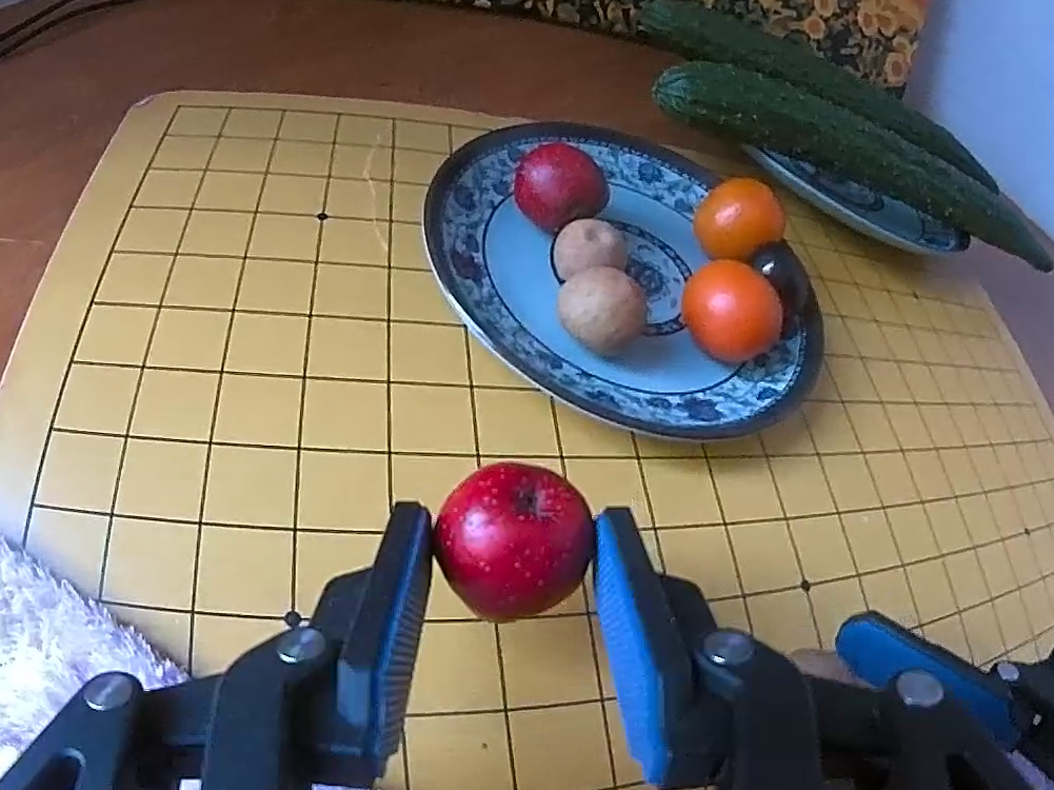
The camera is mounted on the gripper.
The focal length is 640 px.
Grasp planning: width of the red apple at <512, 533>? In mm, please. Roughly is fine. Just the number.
29
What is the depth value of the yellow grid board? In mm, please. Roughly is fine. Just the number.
169
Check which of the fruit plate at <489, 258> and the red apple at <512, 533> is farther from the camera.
fruit plate
